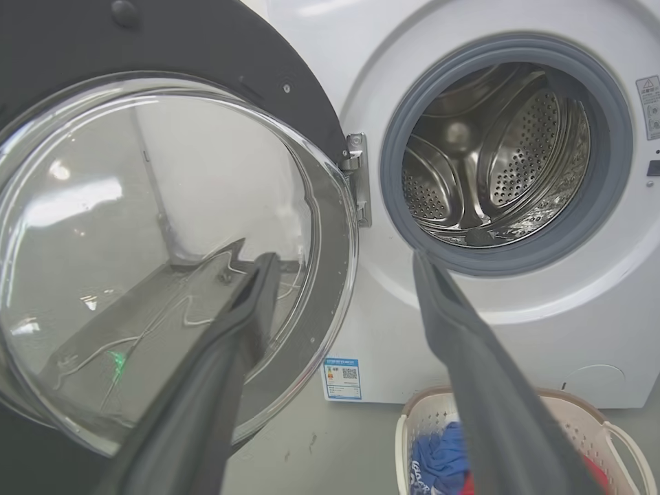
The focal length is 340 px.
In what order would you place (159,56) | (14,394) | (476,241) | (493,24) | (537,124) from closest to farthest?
(14,394)
(159,56)
(493,24)
(476,241)
(537,124)

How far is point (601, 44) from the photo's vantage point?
1.179ft

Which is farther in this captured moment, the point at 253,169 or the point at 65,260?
the point at 253,169

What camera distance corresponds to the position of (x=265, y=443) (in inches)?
26.25

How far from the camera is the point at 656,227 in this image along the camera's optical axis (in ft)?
1.41

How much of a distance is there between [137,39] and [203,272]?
183 mm

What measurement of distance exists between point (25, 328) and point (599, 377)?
2.501ft

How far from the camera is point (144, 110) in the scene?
24.2 centimetres

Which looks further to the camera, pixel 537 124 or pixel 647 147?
pixel 537 124

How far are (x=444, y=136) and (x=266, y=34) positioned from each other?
0.59 m

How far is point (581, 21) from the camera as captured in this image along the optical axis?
35.4 centimetres

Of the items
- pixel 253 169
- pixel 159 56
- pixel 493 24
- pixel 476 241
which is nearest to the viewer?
pixel 159 56

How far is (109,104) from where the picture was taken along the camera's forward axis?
22.3 cm

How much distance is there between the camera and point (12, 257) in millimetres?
211

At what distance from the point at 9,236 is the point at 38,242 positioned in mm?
15

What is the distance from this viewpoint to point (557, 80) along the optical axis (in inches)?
16.21

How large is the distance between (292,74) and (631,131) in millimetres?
435

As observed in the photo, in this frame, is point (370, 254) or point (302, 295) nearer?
point (302, 295)

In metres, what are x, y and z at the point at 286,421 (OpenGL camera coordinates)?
(-0.088, -0.353, -0.701)

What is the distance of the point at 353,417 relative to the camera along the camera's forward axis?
2.244 feet

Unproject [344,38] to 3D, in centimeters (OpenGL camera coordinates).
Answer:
(1.8, 25.8, -40.5)

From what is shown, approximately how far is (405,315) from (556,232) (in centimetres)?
27.2

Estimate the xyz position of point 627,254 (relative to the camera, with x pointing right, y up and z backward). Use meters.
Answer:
(0.446, -0.011, -0.458)
